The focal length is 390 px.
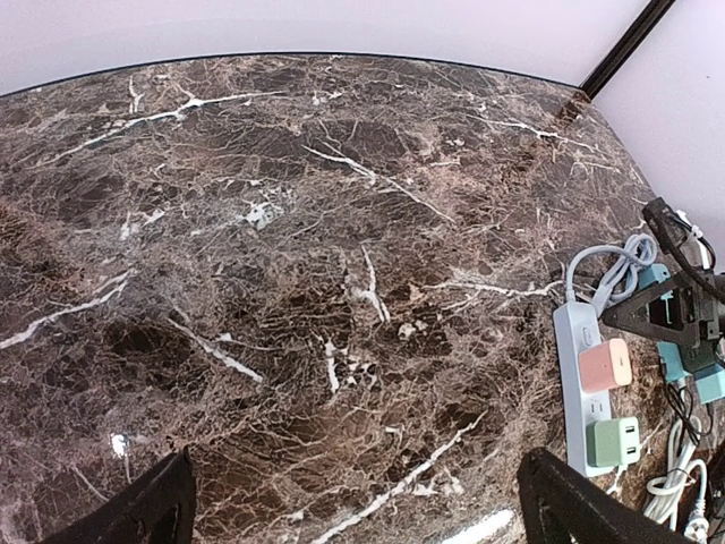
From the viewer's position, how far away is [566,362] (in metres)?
0.328

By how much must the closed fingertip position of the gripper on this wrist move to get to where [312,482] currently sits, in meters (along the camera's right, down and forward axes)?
(-0.031, 0.093, 0.154)

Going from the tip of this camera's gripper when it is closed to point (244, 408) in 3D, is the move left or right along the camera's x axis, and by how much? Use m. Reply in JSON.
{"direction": "left", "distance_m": 0.079}

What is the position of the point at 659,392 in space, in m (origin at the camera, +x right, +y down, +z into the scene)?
(0.386, 0.150, 0.366)

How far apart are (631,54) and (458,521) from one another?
907mm

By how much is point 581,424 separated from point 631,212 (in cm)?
39.7

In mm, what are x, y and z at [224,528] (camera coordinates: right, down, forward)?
(-87, 174, 216)

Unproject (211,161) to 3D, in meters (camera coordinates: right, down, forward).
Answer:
(-0.133, -0.105, 0.339)

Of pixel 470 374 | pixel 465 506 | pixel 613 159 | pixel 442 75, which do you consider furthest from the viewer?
pixel 613 159

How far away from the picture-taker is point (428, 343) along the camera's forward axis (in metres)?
0.317

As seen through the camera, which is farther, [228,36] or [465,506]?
[228,36]

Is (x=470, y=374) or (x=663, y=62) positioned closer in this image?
(x=470, y=374)

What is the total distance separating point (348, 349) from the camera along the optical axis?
0.975 ft

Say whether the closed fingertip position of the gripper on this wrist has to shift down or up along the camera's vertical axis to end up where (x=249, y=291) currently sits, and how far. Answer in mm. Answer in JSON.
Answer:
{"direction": "up", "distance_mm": 40}

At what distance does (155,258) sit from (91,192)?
0.101 metres

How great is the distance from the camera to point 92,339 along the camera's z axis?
24.5 cm

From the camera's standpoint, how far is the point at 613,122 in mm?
693

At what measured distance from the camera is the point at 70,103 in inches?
12.88

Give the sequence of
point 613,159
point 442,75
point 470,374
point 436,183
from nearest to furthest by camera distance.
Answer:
point 470,374, point 436,183, point 442,75, point 613,159

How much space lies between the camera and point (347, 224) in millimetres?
347

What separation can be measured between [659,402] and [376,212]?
420mm

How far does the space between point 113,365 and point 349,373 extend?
179mm

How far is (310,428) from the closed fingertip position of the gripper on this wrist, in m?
0.183

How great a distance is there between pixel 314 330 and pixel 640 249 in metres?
0.450

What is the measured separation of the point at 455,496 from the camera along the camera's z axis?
0.264 meters

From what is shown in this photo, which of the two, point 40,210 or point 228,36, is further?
point 228,36

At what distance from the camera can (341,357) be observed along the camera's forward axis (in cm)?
29.3
